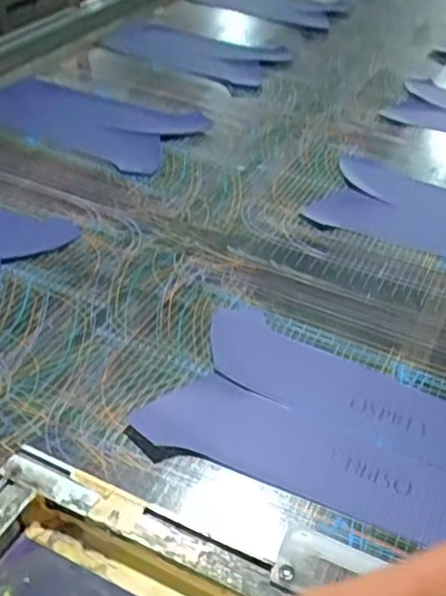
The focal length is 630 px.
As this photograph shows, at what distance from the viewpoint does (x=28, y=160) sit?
3.488 ft

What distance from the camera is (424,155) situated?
1.066 meters

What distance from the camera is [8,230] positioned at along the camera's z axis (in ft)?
3.043

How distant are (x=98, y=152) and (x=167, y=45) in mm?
392

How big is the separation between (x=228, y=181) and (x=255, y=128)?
0.175 meters

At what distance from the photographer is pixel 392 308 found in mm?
800

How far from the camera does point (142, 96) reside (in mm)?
1250

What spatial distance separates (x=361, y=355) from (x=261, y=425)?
0.159 m

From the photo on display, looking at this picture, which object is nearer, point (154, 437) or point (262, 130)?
point (154, 437)

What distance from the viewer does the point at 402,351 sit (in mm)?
737

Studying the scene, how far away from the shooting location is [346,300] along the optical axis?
81.7 cm

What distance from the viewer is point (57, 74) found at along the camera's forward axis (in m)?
1.358

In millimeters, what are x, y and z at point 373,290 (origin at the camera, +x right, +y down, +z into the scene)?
(201, -10, 835)

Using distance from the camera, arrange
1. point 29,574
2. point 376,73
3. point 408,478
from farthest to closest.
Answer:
1. point 376,73
2. point 408,478
3. point 29,574

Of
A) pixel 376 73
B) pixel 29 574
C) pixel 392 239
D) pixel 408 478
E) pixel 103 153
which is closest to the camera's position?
pixel 29 574

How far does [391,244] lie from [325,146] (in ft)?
0.921

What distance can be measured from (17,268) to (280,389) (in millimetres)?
393

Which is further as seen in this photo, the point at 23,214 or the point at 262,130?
the point at 262,130

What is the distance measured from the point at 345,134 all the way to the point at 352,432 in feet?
2.113

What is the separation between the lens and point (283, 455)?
0.632 meters

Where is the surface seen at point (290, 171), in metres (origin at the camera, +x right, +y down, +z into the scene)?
(0.111, -0.206, 1.050)

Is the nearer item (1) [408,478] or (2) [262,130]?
(1) [408,478]

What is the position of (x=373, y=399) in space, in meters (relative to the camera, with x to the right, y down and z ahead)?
(0.169, 0.113, 0.690)
